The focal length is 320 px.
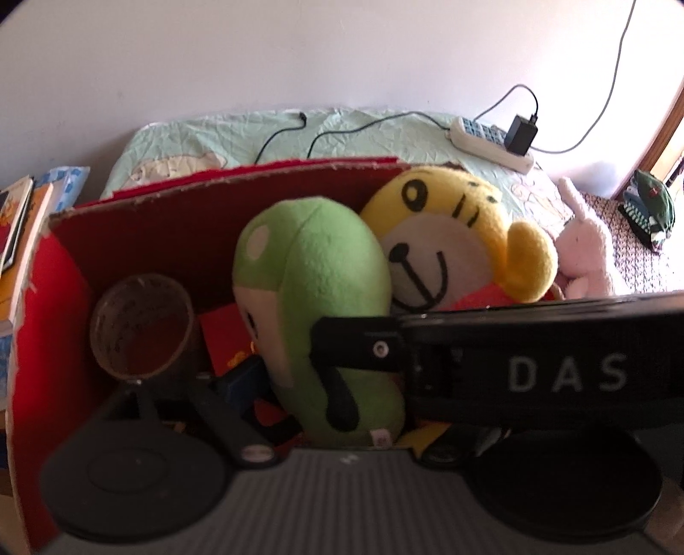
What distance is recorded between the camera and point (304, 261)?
118mm

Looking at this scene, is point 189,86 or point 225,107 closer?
point 189,86

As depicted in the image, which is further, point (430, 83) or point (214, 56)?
point (430, 83)

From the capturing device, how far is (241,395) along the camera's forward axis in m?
0.12

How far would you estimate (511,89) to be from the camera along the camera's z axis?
0.56 metres

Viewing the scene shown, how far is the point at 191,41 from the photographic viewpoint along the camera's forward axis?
0.34 meters

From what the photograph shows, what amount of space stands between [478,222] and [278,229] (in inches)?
3.77

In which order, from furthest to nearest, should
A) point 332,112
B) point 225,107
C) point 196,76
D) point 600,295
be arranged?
1. point 332,112
2. point 225,107
3. point 196,76
4. point 600,295

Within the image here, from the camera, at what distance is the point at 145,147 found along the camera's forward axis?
38.0cm

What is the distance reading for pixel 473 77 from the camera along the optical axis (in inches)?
20.61

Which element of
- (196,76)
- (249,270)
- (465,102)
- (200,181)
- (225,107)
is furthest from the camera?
(465,102)

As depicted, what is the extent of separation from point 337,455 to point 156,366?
20.9 centimetres

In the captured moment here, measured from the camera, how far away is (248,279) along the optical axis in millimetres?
131

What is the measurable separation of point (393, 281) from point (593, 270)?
24.9cm

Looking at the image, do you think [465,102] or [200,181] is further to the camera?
[465,102]

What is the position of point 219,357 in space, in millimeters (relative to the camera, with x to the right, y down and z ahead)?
(-84, 46, 184)

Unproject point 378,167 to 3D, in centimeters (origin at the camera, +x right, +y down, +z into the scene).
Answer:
(1.6, -7.5, 19.6)

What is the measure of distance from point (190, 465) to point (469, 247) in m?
0.14

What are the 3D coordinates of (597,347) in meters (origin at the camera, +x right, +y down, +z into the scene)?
(0.035, 0.009, 0.036)

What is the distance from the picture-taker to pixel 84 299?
16.5 cm

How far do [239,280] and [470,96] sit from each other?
2.153ft

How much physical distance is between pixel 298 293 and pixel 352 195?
4.30 inches

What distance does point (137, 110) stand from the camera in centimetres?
39.0
